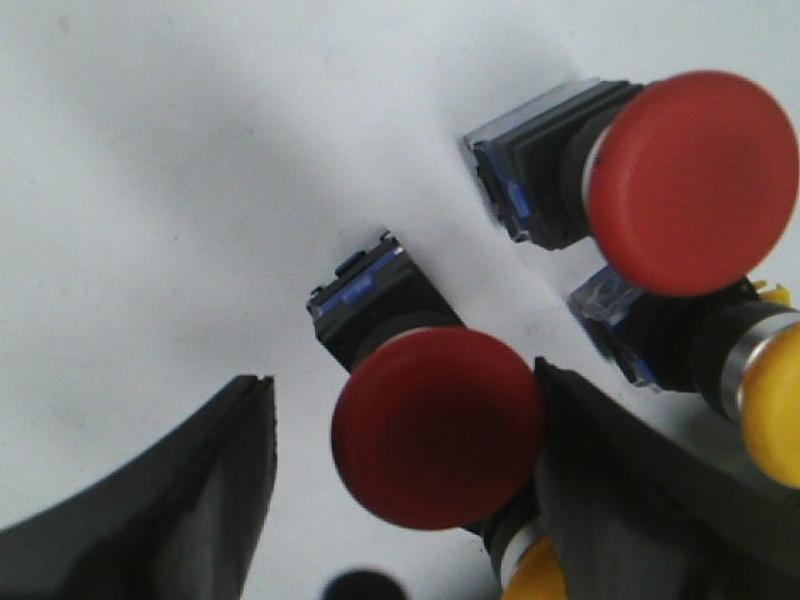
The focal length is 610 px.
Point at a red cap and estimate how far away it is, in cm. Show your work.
Position in the image: (693, 186)
Opposite edges: (658, 293), (730, 75)
Size in pixels = √((730 − 658)² + (293 − 75)²) = 230 px
Real size ≈ 3.8 cm
Depth = focal length × real size ÷ size in pixels = 610 × 3.8 ÷ 230 = 10.1 cm
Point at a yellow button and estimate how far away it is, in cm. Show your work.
Position in the image: (770, 386)
Opposite edges: (771, 341), (771, 475)
Size in pixels = 475 − 341 = 134 px
Real size ≈ 2.7 cm
Depth = focal length × real size ÷ size in pixels = 610 × 2.7 ÷ 134 = 12.3 cm
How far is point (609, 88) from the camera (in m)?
0.144
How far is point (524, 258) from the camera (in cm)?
18.3
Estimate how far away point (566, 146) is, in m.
0.132
